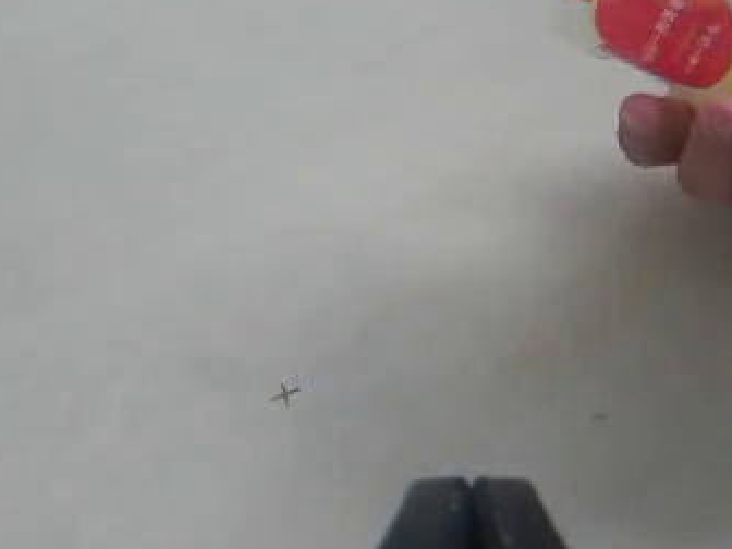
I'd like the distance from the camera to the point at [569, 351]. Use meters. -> 0.371 m
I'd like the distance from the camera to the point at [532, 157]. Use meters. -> 0.430 m
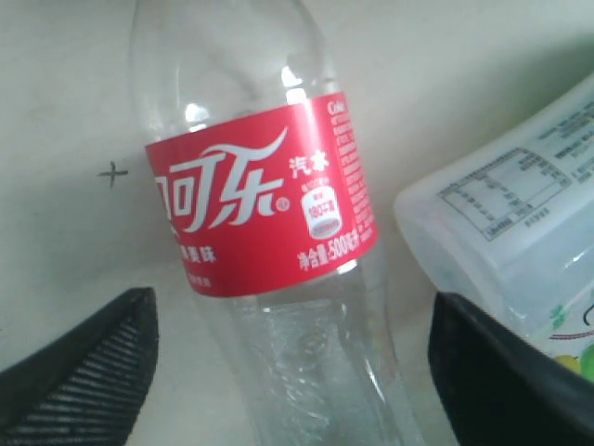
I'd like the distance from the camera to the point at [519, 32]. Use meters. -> 0.186 m
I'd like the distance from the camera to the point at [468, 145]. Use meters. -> 0.189 m
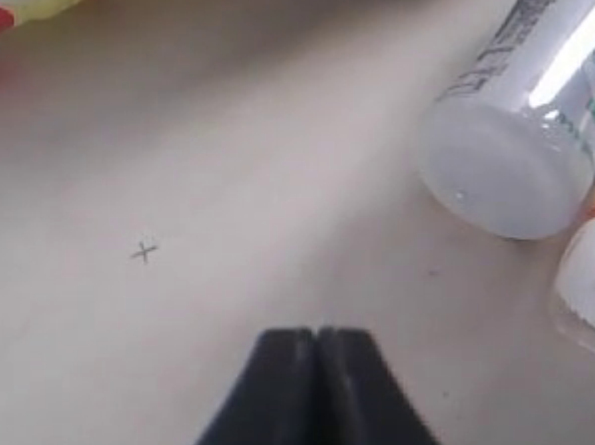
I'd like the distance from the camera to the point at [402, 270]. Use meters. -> 0.362 m
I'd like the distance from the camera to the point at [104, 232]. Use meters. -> 0.363 m
